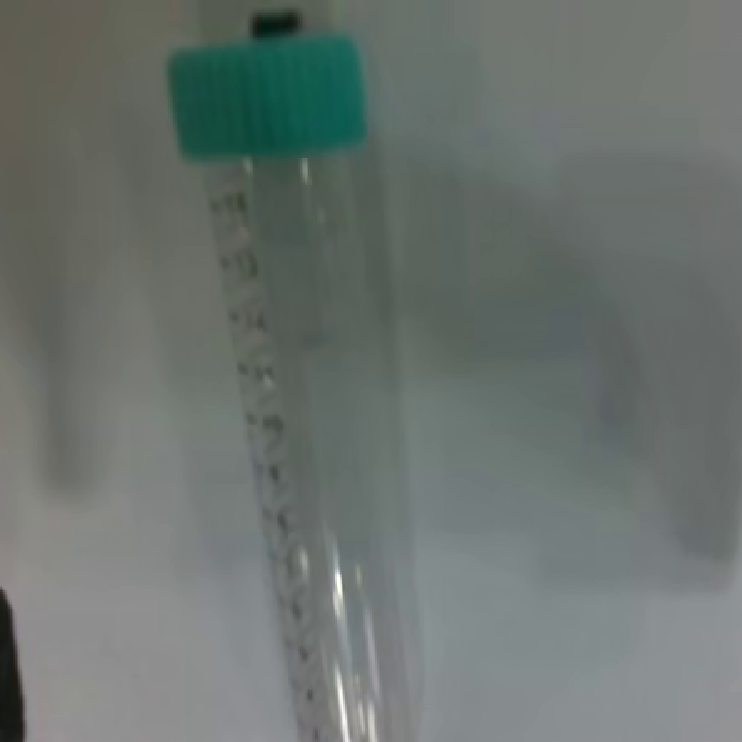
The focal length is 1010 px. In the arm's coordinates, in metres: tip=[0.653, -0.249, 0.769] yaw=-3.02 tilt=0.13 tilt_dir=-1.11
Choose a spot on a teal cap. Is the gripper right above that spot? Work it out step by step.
Teal cap: at (270, 97)
Going straight down, the gripper lands at: (391, 556)
Offset right in the picture ≈ -0.015 m
Offset up in the picture ≈ 0.062 m
Picture right, in the arm's axes = (cos(yaw), sin(yaw)) = (cos(-3.02), sin(-3.02)) = (-0.993, -0.121)
Picture up, in the arm's axes = (-sin(yaw), cos(yaw)) = (0.121, -0.993)
Move = offset right × picture right + offset up × picture up = -0.015 × (-0.993, -0.121) + 0.062 × (0.121, -0.993) = (0.022, -0.060) m
New position = tip + move = (0.653, -0.249) + (0.022, -0.060) = (0.675, -0.309) m
Length of the move = √(0.022² + (-0.060)²) = 0.064 m
Lined up (within 0.02 m)? 0.064 ≥ 0.02, so no
